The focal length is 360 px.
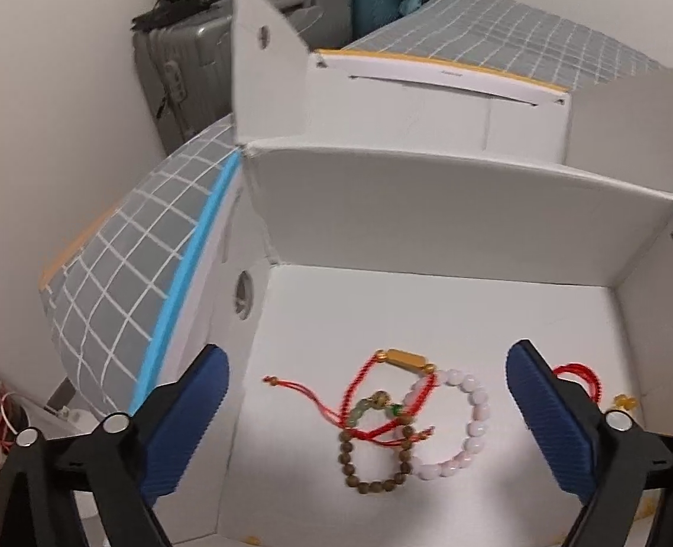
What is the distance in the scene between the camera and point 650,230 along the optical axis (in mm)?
213

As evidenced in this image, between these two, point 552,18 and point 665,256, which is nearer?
point 665,256

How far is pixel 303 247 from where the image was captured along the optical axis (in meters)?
0.286

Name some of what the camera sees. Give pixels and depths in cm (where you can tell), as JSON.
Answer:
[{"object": "wooden bead bracelet", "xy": [378, 461]}, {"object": "white box", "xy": [429, 219], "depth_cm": 24.4}]

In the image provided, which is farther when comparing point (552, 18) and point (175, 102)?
point (552, 18)

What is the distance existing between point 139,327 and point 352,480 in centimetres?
20.6

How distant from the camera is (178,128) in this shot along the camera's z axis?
0.642m

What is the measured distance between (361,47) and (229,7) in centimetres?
28.9

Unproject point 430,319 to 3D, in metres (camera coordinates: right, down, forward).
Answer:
(0.073, 0.036, 0.274)

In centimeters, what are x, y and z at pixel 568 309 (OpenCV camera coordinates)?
(20.0, 3.4, 27.0)

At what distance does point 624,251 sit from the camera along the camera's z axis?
237 millimetres

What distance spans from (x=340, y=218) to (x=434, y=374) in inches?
4.96

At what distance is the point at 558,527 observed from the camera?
17.0 cm

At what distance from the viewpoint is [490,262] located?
0.898 feet

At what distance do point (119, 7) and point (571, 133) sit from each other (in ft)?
2.734

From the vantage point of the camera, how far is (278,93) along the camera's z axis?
282mm

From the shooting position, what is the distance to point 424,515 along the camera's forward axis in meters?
0.191

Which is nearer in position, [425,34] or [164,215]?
[164,215]
